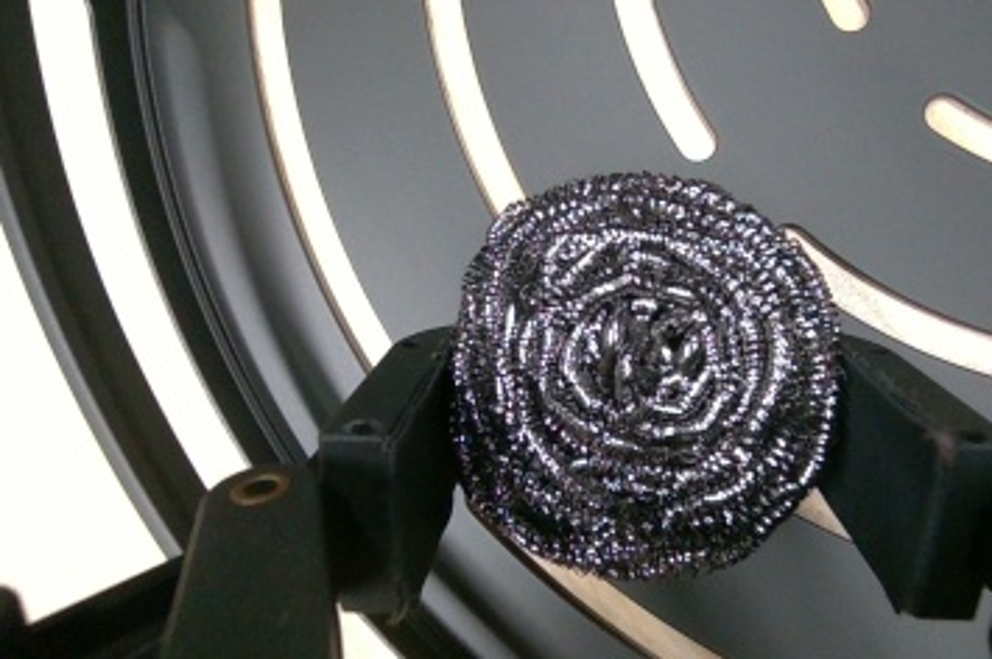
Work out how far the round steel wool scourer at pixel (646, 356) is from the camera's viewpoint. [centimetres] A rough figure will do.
7 centimetres.
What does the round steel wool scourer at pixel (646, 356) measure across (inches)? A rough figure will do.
2 inches.
